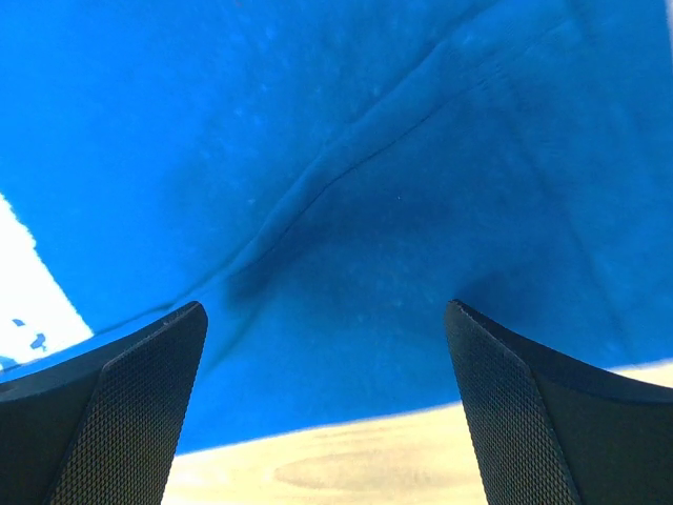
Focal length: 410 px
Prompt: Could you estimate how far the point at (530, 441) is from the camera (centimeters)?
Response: 8.3

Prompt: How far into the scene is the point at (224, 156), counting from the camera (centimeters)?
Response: 15.2

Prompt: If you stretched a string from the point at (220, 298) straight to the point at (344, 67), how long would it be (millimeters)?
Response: 109

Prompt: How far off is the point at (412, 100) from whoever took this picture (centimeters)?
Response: 12.8

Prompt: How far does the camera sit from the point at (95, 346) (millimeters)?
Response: 221

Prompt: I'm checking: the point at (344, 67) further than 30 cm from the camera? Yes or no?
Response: no

